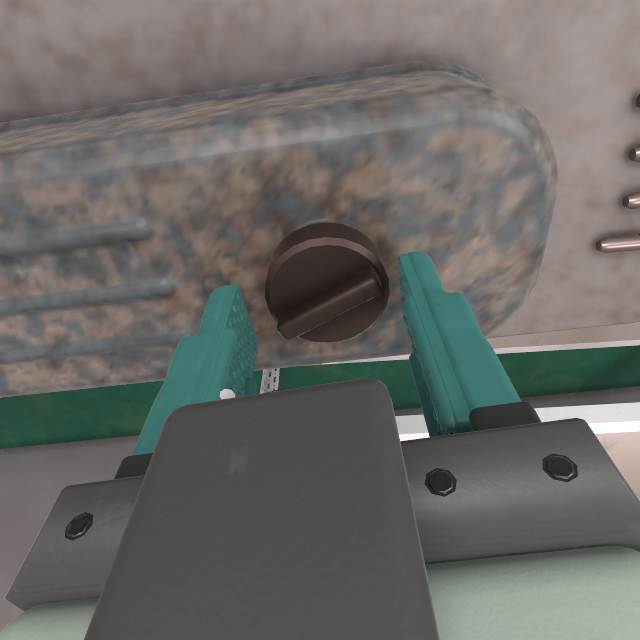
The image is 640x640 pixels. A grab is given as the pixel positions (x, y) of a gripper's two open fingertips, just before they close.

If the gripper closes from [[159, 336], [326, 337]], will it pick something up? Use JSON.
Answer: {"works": false, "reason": "finger_hits_object"}

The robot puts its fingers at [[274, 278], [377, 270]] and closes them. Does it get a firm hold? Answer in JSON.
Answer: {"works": false, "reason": "too_narrow"}

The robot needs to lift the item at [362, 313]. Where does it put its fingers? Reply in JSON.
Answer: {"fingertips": [[240, 279], [411, 269]]}

